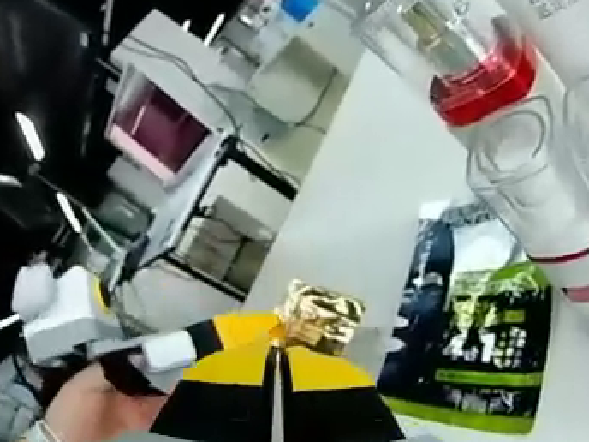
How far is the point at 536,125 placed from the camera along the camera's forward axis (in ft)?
0.24

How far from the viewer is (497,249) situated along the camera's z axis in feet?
0.65

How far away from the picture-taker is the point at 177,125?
0.68 metres

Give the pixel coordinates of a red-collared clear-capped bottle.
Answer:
(452, 47)

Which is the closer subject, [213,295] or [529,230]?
[529,230]

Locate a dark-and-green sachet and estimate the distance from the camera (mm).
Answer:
(476, 321), 185 mm

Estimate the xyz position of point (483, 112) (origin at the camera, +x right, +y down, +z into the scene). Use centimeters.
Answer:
(5.7, -3.1, 9.5)

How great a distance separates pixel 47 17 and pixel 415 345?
0.65 metres

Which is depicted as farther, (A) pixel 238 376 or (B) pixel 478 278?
(B) pixel 478 278

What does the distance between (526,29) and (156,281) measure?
1.71 meters

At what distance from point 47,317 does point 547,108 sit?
0.28 m

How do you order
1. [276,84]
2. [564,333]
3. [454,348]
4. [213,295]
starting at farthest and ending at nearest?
1. [276,84]
2. [213,295]
3. [454,348]
4. [564,333]

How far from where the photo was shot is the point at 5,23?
0.44m

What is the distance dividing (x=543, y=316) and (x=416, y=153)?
226 mm

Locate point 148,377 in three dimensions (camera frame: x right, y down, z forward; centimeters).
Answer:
(-9.1, 10.3, 20.3)

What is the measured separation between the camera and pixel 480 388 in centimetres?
15.9

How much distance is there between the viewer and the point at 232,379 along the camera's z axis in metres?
0.09

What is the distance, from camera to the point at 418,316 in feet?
0.74

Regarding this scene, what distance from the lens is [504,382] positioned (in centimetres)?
14.9
